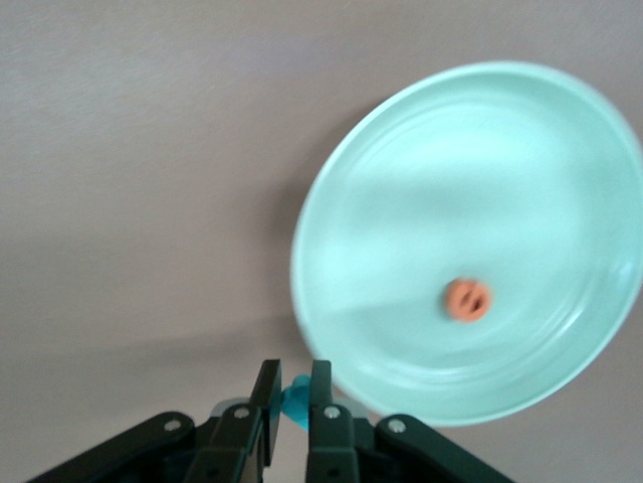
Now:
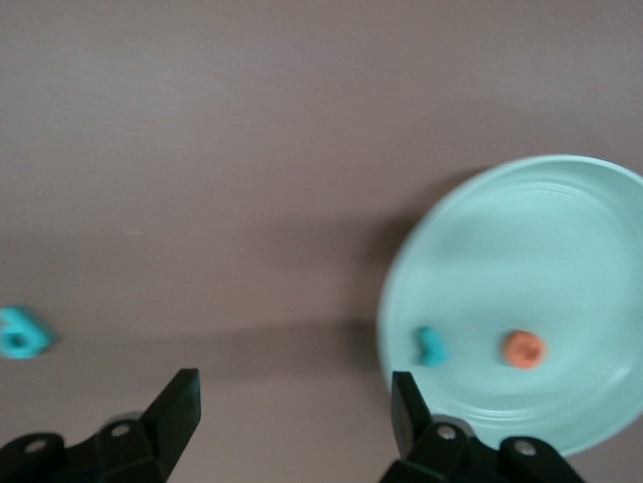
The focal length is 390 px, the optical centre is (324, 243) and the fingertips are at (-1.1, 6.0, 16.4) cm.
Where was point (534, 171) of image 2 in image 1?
[440, 93]
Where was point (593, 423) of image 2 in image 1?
[553, 369]
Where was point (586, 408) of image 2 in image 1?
[545, 354]
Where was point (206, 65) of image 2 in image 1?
out of view
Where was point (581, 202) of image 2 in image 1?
[508, 121]
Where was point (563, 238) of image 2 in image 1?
[495, 167]
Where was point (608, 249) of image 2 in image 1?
[548, 172]
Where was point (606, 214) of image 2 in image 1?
[538, 131]
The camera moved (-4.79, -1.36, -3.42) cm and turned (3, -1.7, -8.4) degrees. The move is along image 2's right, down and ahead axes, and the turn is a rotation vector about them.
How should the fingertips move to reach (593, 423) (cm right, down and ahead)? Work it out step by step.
Same point in image 1: (553, 369)
Lens distortion: small
With the camera's turn undone = (553, 369) rotated by (-3, 1.7, 8.4) degrees = (550, 429)
Parallax in x = 550 - 593 = -43 px
Pixels from centre = 550 - 324 = 226 px
Depth = (focal length * move right - pixels from centre * move ahead) / parallax = (390 * (-4.79) - 226 * (-3.42)) / (-43) = (-1868.1 - (-772.92)) / (-43) = -1095.18 / (-43) = 25.5 cm
Right of the camera: about 17.8 cm
Down from the camera: about 12.0 cm
From the fingertips = (right, down, depth) - fingertips = (17.8, 12.0, 25.5) - (-1.1, 6.0, 16.4) = (18.9, 6.0, 9.1) cm
Would the fingertips close on that exact spot? no
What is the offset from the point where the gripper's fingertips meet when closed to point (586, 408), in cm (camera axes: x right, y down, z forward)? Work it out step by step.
Same point in image 1: (545, 354)
Lens distortion: small
With the camera's turn undone = (545, 354) rotated by (-3, 1.7, 8.4) degrees = (544, 412)
Parallax in x = 544 - 586 = -42 px
Pixels from centre = 544 - 324 = 220 px
Depth = (focal length * move right - pixels from centre * move ahead) / parallax = (390 * (-4.79) - 220 * (-3.42)) / (-42) = (-1868.1 - (-752.4)) / (-42) = -1115.7 / (-42) = 26.6 cm
Right of the camera: about 18.1 cm
Down from the camera: about 11.4 cm
From the fingertips = (right, down, depth) - fingertips = (18.1, 11.4, 26.6) - (-1.1, 6.0, 16.4) = (19.2, 5.4, 10.2) cm
Would the fingertips close on that exact spot? no
